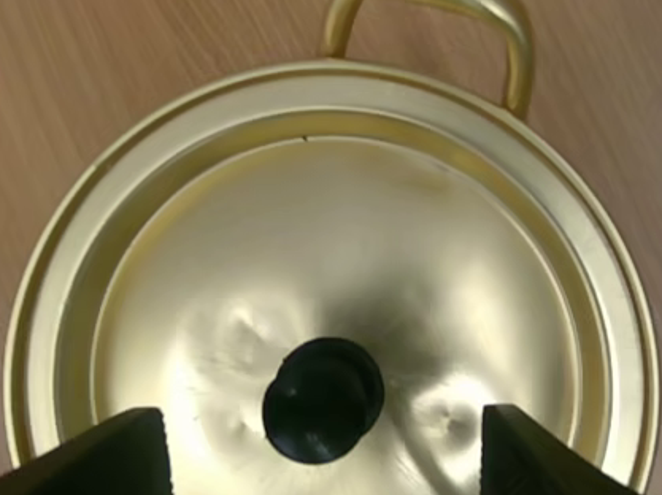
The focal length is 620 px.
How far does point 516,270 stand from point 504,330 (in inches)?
0.63

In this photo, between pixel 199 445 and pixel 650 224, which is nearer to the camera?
pixel 199 445

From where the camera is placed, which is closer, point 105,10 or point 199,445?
point 199,445

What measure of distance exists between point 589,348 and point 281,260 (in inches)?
3.27

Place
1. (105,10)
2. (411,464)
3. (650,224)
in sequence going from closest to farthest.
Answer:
(411,464)
(650,224)
(105,10)

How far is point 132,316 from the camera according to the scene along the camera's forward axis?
0.171 m

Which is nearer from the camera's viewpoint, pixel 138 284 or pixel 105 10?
pixel 138 284

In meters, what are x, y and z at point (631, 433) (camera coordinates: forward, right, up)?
(0.147, 0.075, -0.047)

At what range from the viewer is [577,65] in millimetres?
219

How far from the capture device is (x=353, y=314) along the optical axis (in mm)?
162

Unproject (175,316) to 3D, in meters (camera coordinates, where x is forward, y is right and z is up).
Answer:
(0.169, -0.041, -0.019)

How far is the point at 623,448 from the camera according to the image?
0.147 metres

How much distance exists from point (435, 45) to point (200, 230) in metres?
0.116

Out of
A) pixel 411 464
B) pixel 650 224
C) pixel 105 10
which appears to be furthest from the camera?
pixel 105 10

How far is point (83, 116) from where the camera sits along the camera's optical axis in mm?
245

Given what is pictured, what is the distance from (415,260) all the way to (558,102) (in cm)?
10.2

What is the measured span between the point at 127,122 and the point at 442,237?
14.1 centimetres

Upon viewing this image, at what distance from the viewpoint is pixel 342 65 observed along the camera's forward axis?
0.520 ft

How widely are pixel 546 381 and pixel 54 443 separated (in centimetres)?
13.0

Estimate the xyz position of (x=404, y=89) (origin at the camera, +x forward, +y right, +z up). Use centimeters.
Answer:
(15.8, 1.9, 4.0)

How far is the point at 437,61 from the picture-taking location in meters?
0.226

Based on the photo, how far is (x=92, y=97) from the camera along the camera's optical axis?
0.803ft

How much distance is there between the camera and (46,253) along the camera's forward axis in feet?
0.545
